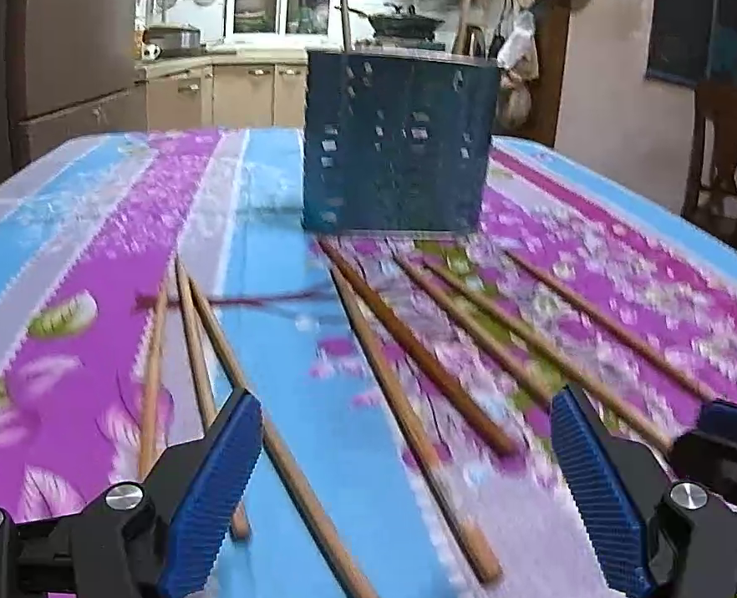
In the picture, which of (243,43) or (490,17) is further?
(243,43)

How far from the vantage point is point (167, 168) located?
0.547m

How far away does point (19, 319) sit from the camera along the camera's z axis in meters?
0.255

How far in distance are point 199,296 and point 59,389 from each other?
0.106m

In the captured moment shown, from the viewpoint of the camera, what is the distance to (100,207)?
1.385 feet

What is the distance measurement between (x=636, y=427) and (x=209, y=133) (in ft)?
2.287

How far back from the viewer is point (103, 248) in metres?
0.348

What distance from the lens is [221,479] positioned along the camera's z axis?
0.308ft

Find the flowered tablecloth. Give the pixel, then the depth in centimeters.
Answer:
(69, 223), 38.9 centimeters

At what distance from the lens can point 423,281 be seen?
332 millimetres

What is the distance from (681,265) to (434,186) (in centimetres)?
22.6

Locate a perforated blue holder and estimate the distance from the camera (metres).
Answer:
(401,142), 0.358 metres

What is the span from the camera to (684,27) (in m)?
1.507

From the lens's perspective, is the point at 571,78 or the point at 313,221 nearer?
the point at 313,221

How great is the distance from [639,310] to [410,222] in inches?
7.19

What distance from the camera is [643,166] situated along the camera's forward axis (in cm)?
168.5

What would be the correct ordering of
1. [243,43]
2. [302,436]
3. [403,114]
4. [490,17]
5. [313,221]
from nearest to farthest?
[302,436] → [403,114] → [313,221] → [490,17] → [243,43]

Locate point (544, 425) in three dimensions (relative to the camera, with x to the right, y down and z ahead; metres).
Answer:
(0.077, 0.057, 0.214)

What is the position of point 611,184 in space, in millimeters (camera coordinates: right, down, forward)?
(319, -148, 612)
